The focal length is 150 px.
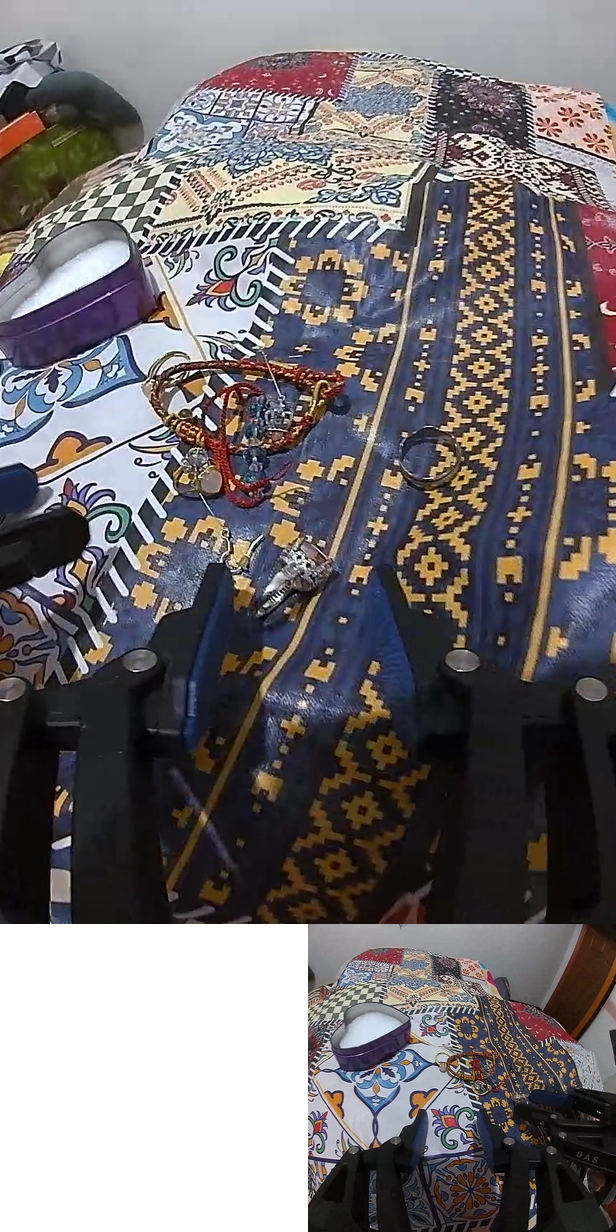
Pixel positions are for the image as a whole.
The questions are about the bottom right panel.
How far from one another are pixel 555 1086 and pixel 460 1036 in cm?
15.8

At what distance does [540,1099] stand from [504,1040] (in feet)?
0.408

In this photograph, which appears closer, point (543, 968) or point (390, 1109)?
point (390, 1109)

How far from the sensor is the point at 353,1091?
0.372ft

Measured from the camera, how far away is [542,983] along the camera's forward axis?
1.479 metres

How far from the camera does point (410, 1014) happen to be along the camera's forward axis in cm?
20.5

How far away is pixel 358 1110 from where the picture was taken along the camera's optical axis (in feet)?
0.344

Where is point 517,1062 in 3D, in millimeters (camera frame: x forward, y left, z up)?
(216, -88, 23)

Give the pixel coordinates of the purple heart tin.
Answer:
(371,1040)

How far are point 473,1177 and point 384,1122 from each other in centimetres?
8.9

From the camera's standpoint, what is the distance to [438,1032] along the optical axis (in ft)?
0.684

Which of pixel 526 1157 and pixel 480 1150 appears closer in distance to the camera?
pixel 526 1157

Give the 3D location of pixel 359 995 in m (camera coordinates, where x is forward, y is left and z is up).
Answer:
(0.186, 0.188, 0.154)

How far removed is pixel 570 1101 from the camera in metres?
0.140

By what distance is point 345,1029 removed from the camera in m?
0.134

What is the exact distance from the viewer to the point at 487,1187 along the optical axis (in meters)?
0.094

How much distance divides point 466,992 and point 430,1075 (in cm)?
21.1

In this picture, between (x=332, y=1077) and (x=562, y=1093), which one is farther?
(x=562, y=1093)
